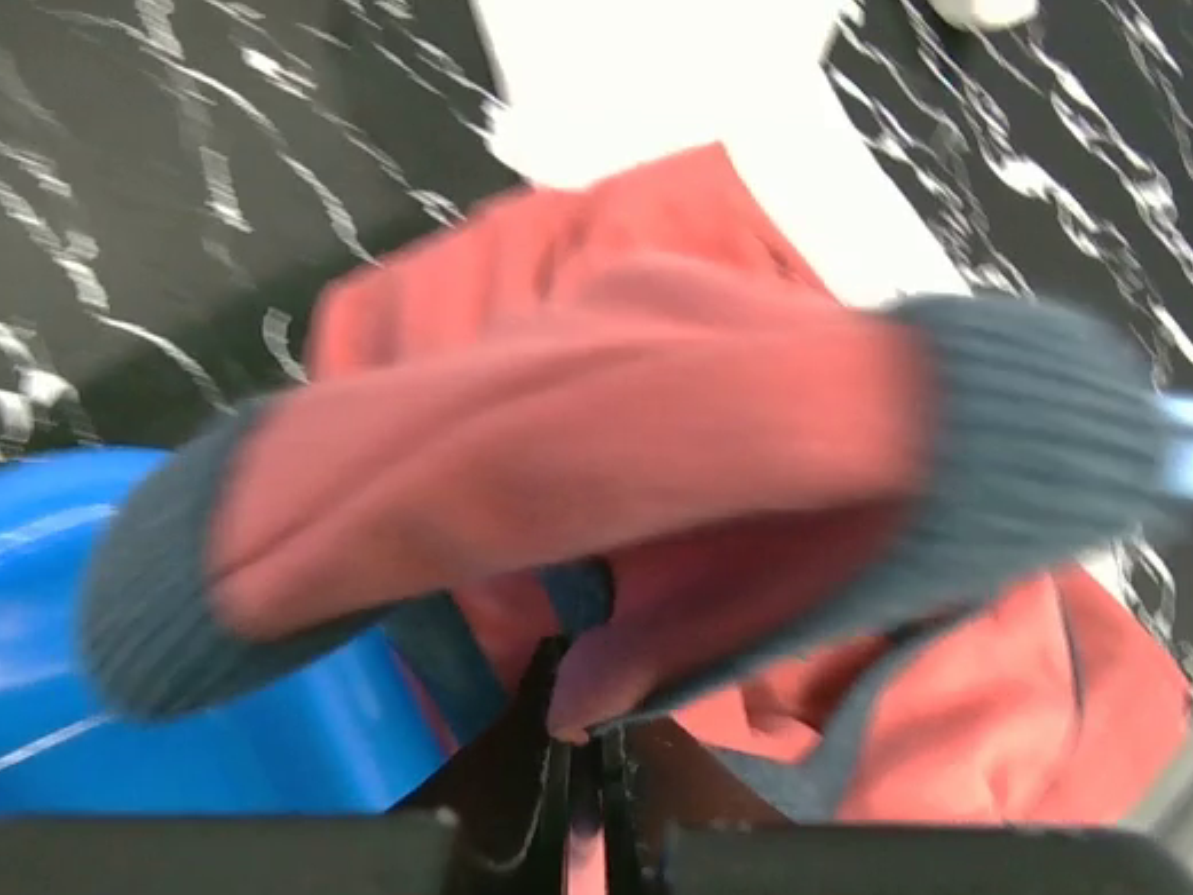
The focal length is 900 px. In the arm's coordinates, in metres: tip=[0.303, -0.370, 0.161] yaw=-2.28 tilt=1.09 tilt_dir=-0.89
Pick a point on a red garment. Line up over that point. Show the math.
Red garment: at (1040, 715)
Spot straight below the gripper: (448, 696)
Gap right in the image ≈ 0.162 m
Gap up in the image ≈ -0.006 m
Image right, in the arm's axes = (cos(yaw), sin(yaw)) = (cos(-2.28), sin(-2.28)) = (-0.651, -0.759)
Image up, in the arm's axes = (-sin(yaw), cos(yaw)) = (0.759, -0.651)
Move = gap right × image right + gap up × image up = 0.162 × (-0.651, -0.759) + (-0.006) × (0.759, -0.651) = (-0.110, -0.119) m
Goal = tip + move = (0.303, -0.370) + (-0.110, -0.119) = (0.193, -0.489) m
Distance to move = √((-0.110)² + (-0.119)²) = 0.162 m
Lined up to begin with (within 0.02 m)? 0.162 ≥ 0.02, so no
